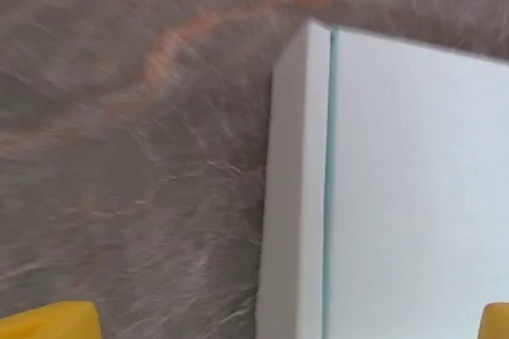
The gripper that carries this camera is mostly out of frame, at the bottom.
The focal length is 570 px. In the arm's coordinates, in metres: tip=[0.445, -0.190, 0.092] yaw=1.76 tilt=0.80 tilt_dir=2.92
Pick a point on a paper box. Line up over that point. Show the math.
Paper box: at (506, 264)
Going straight down, the gripper lands at: (188, 306)
Error right in the picture ≈ 0.081 m
Error up in the picture ≈ 0.011 m
Picture right, in the arm's axes = (cos(yaw), sin(yaw)) = (cos(1.76), sin(1.76)) = (-0.188, 0.982)
Picture up, in the arm's axes = (-sin(yaw), cos(yaw)) = (-0.982, -0.188)
Move = error right × picture right + error up × picture up = 0.081 × (-0.188, 0.982) + 0.011 × (-0.982, -0.188) = (-0.026, 0.077) m
New position = tip + move = (0.445, -0.190) + (-0.026, 0.077) = (0.419, -0.113) m
Distance to move = √((-0.026)² + 0.077²) = 0.081 m
Already lined up (within 0.02 m)? 0.081 ≥ 0.02, so no
